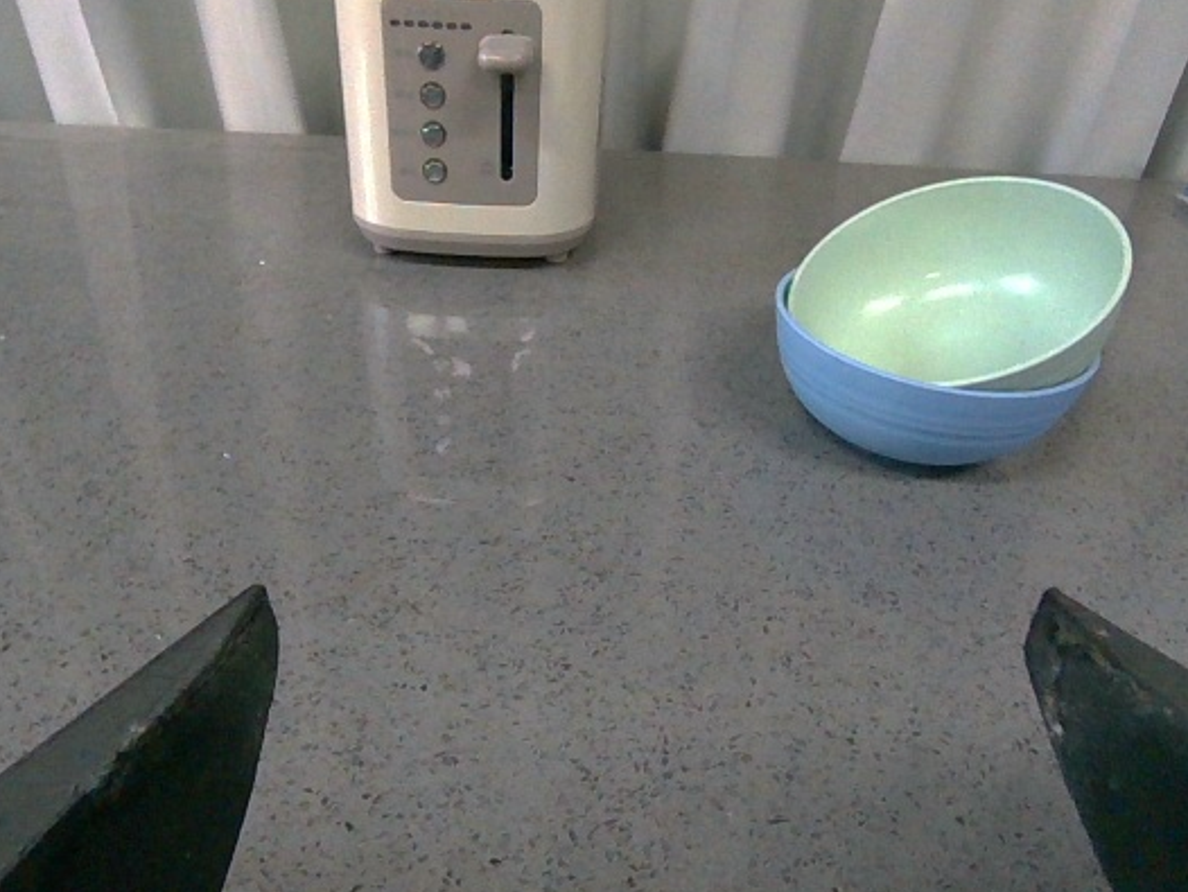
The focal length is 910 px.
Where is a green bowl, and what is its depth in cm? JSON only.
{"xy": [979, 281], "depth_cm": 42.8}
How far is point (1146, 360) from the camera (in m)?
0.49
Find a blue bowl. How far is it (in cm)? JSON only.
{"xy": [904, 418], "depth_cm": 36.4}
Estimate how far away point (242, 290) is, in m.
0.53
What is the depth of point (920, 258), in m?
0.44
